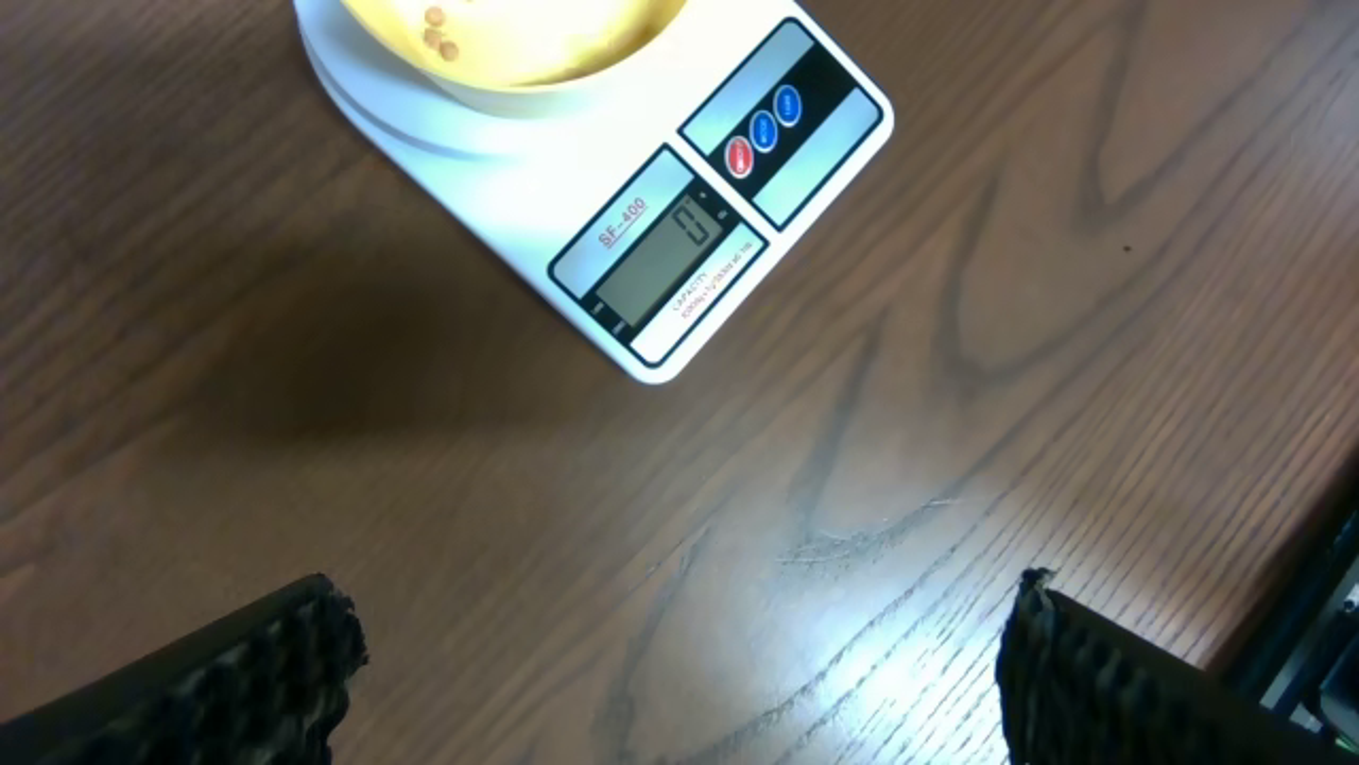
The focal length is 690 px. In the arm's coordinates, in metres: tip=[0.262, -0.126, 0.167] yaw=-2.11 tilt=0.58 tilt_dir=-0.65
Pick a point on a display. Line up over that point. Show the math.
Display: pixel (686, 232)
Spot straight below the gripper: (649, 524)
Error right in the picture: about 0.011 m
Error up in the picture: about 0.110 m
Picture right, in the arm's axes = (cos(yaw), sin(yaw)) = (cos(-2.11), sin(-2.11)) = (-0.513, -0.858)
Picture up, in the arm's axes = (-sin(yaw), cos(yaw)) = (0.858, -0.513)
Move = error right * picture right + error up * picture up = 0.011 * (-0.513, -0.858) + 0.110 * (0.858, -0.513) = (0.089, -0.066) m
Goal = tip + move = (0.262, -0.126) + (0.089, -0.066) = (0.351, -0.192) m
Length of the move = sqrt(0.089^2 + (-0.066)^2) = 0.111 m
Lined up before the move (within 0.02 m)? 0.111 >= 0.02, so no
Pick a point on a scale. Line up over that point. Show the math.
Scale: pixel (644, 198)
Spot straight below the gripper: (649, 524)
Error right in the picture: about -0.006 m
Error up in the picture: about 0.122 m
Picture right, in the arm's axes = (cos(yaw), sin(yaw)) = (cos(-2.11), sin(-2.11)) = (-0.513, -0.858)
Picture up, in the arm's axes = (-sin(yaw), cos(yaw)) = (0.858, -0.513)
Move = error right * picture right + error up * picture up = -0.006 * (-0.513, -0.858) + 0.122 * (0.858, -0.513) = (0.108, -0.057) m
Goal = tip + move = (0.262, -0.126) + (0.108, -0.057) = (0.370, -0.183) m
Length of the move = sqrt(0.108^2 + (-0.057)^2) = 0.122 m
Lined up before the move (within 0.02 m)? 0.122 >= 0.02, so no
